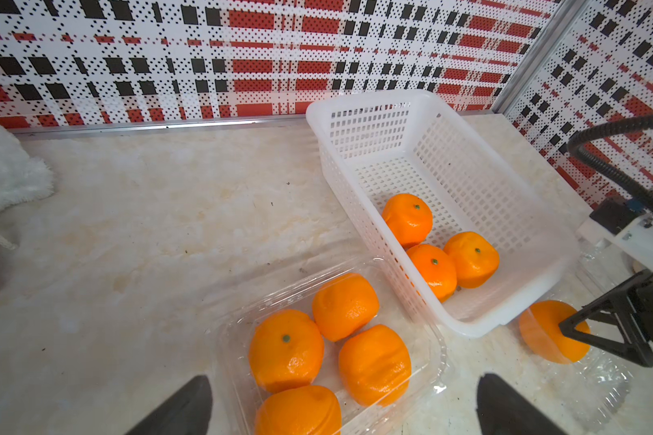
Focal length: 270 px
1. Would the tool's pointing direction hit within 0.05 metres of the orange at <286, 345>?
Nope.
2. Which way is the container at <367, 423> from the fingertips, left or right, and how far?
Right by 0.026 metres.
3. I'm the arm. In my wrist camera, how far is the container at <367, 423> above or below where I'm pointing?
Down by 0.209 metres.
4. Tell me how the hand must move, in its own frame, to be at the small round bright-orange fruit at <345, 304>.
Right by 0.003 metres, down by 0.100 metres, forward by 0.160 metres.
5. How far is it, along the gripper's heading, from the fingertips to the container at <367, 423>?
0.112 metres.
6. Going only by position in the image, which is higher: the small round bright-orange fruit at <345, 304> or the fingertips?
The small round bright-orange fruit at <345, 304>.
